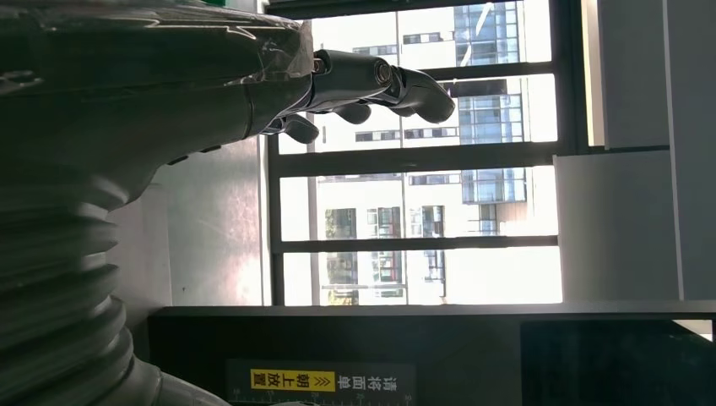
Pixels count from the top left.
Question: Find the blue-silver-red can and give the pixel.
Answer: blue-silver-red can not found

